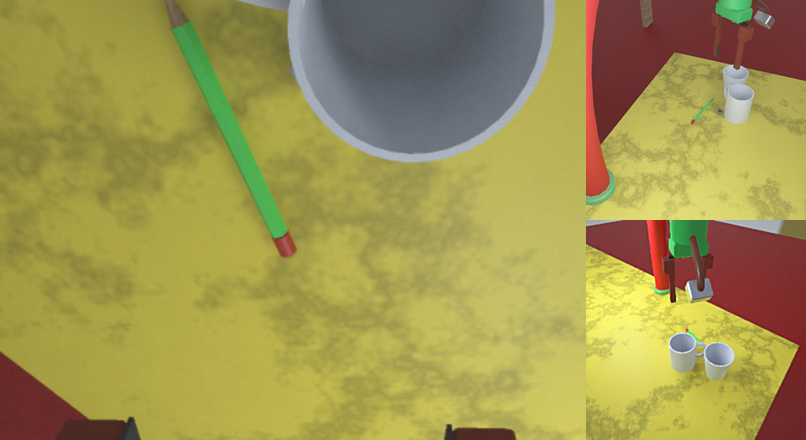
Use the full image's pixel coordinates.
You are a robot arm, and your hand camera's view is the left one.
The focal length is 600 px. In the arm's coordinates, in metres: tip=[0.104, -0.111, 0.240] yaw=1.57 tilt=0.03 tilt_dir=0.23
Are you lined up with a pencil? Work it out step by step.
Pencil: pixel (228, 125)
Where the gripper would land: (333, 91)
Error right in the image ≈ -0.049 m
Error up in the image ≈ -0.014 m
Image right, in the arm's axes = (cos(yaw), sin(yaw)) = (cos(1.57), sin(1.57)) = (0.001, 1.000)
Image up, in the arm's axes = (-sin(yaw), cos(yaw)) = (-1.000, 0.001)
Move = error right * image right + error up * image up = -0.049 * (0.001, 1.000) + (-0.014) * (-1.000, 0.001) = (0.014, -0.049) m
Goal = tip + move = (0.104, -0.111) + (0.014, -0.049) = (0.118, -0.160) m
Length of the move = sqrt(0.014^2 + (-0.049)^2) = 0.051 m
Lined up (within 0.02 m)? 0.051 >= 0.02, so no
